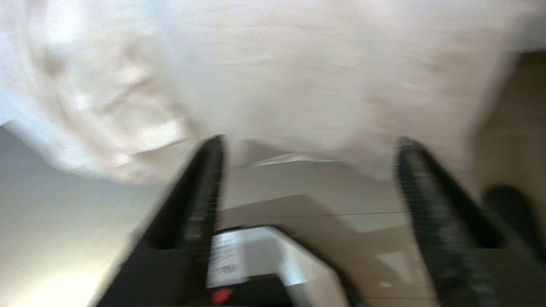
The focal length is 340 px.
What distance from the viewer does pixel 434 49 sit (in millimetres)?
328

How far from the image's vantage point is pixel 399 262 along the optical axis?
0.834 m

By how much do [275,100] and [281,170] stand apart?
0.530 meters

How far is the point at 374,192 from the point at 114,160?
61.7cm

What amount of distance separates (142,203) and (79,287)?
346 mm

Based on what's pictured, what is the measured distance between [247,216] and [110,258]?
45.5 centimetres

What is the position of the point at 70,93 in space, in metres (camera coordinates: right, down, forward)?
(-0.267, -0.079, 0.461)

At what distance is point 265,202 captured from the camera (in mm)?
938

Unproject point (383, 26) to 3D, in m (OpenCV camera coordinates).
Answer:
(0.105, -0.120, 0.320)

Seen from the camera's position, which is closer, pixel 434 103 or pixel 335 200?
pixel 434 103

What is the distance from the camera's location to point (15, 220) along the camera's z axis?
3.955ft

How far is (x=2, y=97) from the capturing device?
0.457 meters

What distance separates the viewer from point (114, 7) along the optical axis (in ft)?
1.399

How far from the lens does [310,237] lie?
89.7cm

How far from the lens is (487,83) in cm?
38.2

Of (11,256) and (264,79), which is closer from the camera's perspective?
(264,79)

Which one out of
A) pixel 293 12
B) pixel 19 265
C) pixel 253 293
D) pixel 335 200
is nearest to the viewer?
pixel 293 12

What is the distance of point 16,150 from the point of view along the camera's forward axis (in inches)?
49.54

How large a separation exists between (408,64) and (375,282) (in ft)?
2.185

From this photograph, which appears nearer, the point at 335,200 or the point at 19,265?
the point at 335,200

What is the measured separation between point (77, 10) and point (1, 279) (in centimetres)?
118.7

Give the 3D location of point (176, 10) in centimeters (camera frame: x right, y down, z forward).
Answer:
(-10.1, -15.0, 36.6)

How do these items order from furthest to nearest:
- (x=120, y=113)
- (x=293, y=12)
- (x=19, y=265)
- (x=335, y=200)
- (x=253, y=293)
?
(x=19, y=265)
(x=335, y=200)
(x=253, y=293)
(x=120, y=113)
(x=293, y=12)
